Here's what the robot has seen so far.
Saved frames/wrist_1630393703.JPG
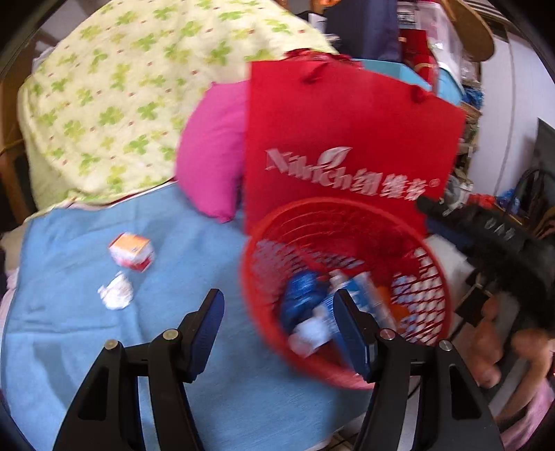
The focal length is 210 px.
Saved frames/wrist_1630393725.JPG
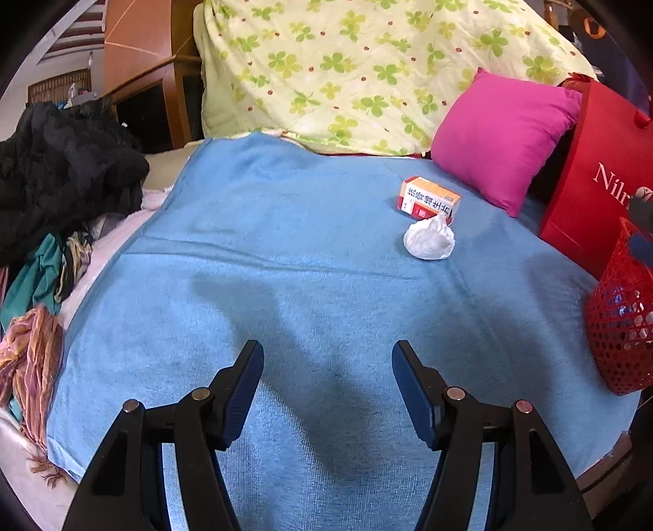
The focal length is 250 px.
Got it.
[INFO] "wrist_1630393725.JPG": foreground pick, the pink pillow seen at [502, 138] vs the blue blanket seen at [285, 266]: The blue blanket.
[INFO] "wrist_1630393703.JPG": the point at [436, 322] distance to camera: 0.168 m.
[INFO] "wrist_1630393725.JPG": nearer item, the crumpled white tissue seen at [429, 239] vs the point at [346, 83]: The crumpled white tissue seen at [429, 239].
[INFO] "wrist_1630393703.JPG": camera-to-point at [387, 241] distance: 0.262 m.
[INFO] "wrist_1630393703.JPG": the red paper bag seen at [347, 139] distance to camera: 0.238 m.
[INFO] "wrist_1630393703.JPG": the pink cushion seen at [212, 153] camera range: 0.429 m.
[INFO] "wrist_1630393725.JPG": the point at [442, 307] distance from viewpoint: 0.227 m.
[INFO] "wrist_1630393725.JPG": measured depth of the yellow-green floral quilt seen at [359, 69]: 0.676 m.
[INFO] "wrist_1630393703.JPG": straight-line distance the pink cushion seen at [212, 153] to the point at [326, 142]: 0.281 m.
